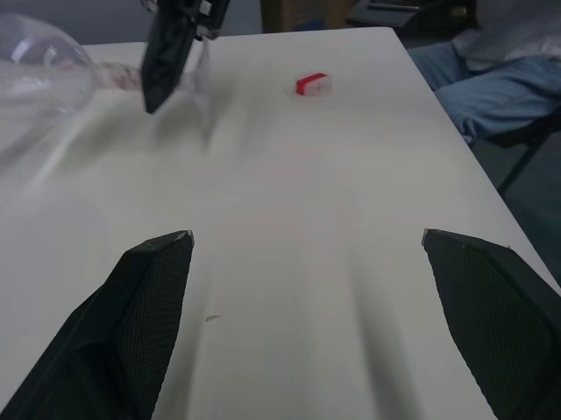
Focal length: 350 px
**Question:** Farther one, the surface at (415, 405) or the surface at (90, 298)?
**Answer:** the surface at (415, 405)

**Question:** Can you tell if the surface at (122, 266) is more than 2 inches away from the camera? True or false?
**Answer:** true

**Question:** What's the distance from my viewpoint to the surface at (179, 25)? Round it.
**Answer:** 10 inches

